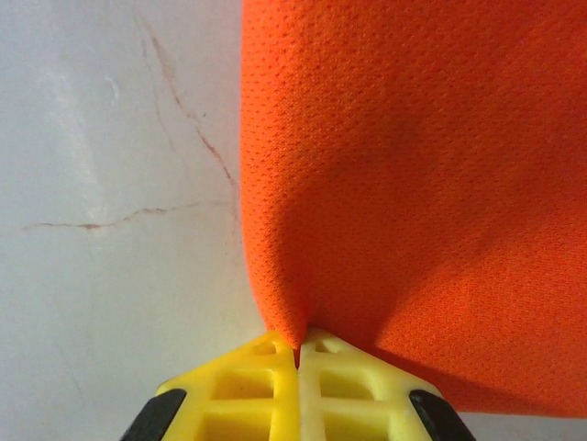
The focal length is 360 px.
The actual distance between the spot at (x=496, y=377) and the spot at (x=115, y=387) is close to 10 centimetres.
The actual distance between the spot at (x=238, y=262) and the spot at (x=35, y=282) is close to 5 centimetres.
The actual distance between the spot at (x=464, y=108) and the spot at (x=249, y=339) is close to 7 centimetres.
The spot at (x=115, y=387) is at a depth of 10 centimetres.
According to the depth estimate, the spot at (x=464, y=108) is 7 centimetres from the camera.
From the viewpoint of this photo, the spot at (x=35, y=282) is 9 centimetres away.
